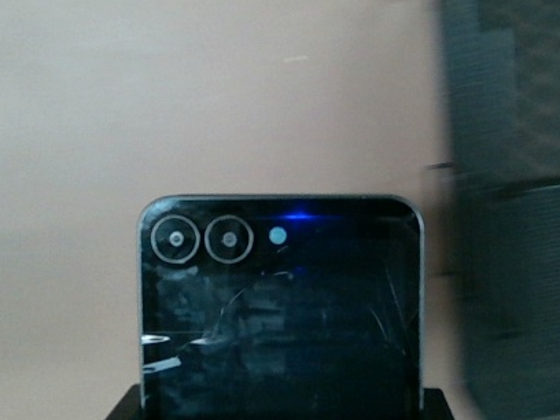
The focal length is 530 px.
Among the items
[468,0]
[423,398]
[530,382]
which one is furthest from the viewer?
[530,382]

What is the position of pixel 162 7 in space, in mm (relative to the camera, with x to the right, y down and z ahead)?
(-85, -148, 397)

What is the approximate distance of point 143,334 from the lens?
0.144 metres

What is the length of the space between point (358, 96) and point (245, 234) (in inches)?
11.33

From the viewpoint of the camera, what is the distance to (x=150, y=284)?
14.3cm

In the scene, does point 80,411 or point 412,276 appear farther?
point 80,411

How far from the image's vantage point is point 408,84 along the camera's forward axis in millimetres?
403

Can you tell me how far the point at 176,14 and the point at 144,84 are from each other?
0.056 metres

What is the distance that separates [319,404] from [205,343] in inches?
1.35

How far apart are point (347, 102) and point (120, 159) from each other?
0.179 m

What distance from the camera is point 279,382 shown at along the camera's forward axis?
142 mm

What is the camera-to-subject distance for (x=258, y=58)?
0.402 meters

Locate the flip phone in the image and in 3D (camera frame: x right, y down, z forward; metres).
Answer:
[282,349], at (0.001, 0.037, 0.142)

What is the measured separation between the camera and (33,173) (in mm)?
417

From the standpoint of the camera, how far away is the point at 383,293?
13.9cm

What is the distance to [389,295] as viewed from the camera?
5.48 inches

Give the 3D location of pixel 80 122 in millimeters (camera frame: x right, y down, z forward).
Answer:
(-148, -65, 411)

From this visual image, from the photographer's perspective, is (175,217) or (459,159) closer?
(175,217)
